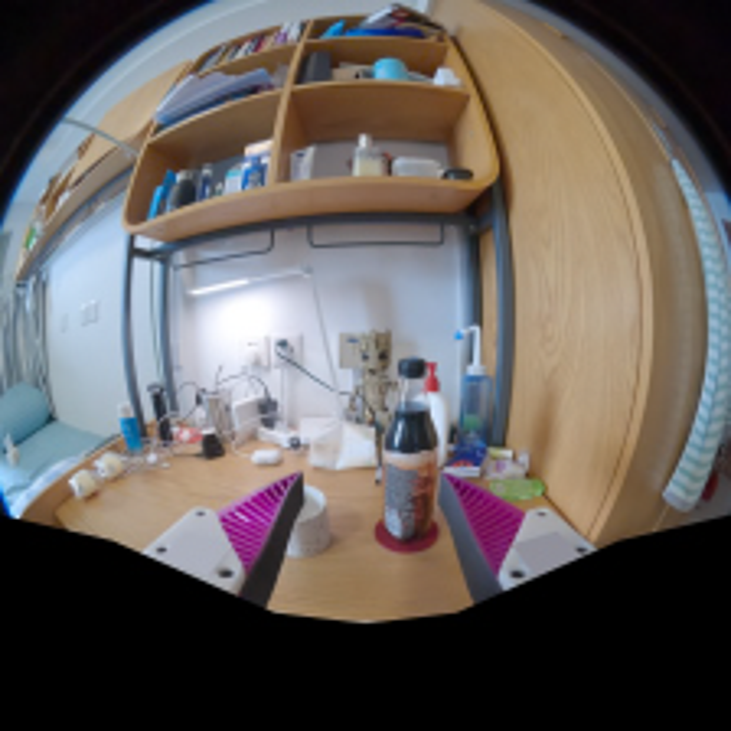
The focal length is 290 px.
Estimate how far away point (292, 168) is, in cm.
46.1
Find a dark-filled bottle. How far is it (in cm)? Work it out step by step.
Pixel: (409, 448)
Opposite edges: (386, 450), (435, 450)
Span in pixels = 435 − 386 = 49 px
True span ≈ 5.3 cm
Depth = focal length × true span / span in pixels = 290 × 5.3 / 49 = 31.4 cm
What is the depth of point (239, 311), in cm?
71.9
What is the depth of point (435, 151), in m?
0.638
